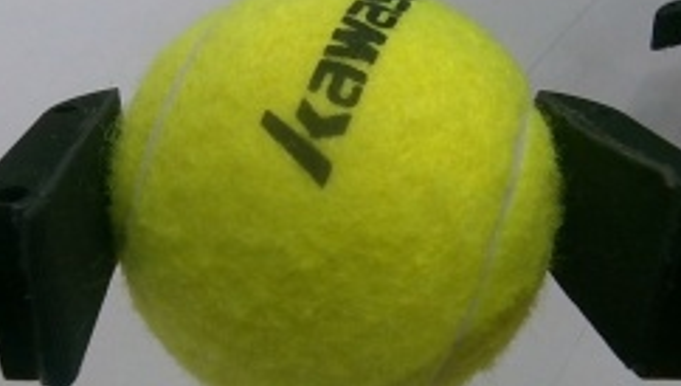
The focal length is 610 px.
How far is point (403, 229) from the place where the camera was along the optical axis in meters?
0.079

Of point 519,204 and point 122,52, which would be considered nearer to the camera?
point 519,204

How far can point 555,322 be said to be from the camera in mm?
269

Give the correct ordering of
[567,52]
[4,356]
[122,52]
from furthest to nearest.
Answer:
[567,52] → [122,52] → [4,356]

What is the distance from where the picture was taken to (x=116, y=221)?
94 millimetres

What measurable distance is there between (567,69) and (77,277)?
364 mm

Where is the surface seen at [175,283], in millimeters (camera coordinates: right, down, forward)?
(-24, 13, 86)

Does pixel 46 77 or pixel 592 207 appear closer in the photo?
pixel 592 207

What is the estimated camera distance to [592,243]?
9.8 centimetres

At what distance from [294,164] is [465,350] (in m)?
0.036

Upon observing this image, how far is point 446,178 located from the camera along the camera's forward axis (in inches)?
3.19

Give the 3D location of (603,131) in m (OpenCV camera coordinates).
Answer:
(0.040, -0.010, 0.097)

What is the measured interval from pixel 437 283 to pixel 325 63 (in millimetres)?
33

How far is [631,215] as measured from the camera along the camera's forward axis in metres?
0.089

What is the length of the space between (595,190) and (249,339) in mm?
57

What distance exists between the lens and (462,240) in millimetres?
82

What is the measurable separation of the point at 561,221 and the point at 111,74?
10.22 inches

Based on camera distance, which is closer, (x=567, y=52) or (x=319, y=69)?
(x=319, y=69)

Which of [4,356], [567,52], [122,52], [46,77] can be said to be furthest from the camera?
[567,52]

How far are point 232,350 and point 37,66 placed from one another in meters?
0.264

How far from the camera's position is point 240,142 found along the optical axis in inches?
3.15

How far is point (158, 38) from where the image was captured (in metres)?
0.327

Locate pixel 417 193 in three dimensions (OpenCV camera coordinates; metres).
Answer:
(0.010, 0.000, 0.080)
